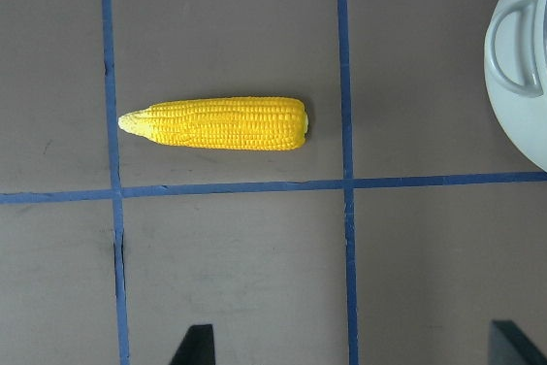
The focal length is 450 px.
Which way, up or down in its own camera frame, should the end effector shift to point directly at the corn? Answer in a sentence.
From the wrist cam's viewpoint, getting the tool on the corn means going up.
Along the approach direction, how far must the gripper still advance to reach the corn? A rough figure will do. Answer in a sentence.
Looking down the gripper's axis, the fingertips are behind the corn by 0.27m.
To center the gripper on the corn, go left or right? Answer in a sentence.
The corn is positioned to the gripper's left.
